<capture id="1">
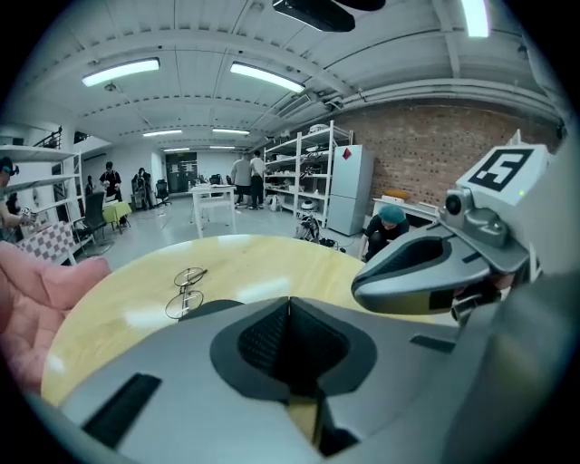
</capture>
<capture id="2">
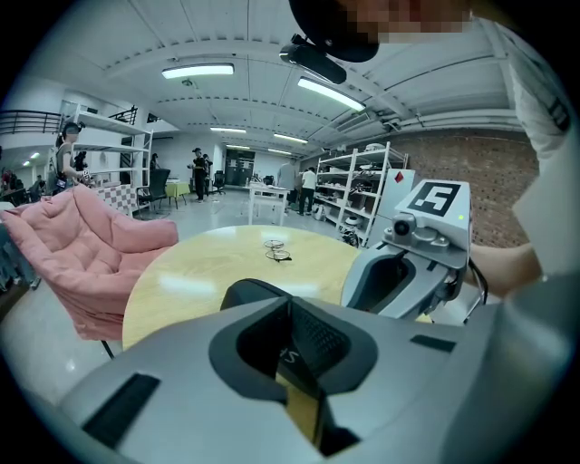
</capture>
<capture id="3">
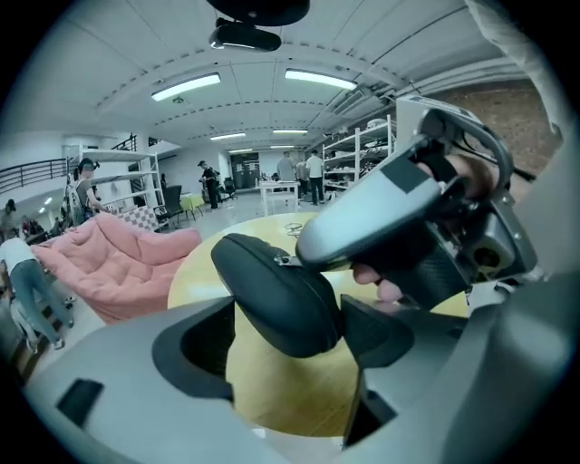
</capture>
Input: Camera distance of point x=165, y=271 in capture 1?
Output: I'd say 21 cm.
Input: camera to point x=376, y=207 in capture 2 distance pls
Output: About 230 cm from the camera.
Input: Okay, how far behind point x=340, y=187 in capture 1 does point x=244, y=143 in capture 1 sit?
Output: The gap is 271 cm.
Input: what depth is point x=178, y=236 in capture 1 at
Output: Approximately 200 cm.
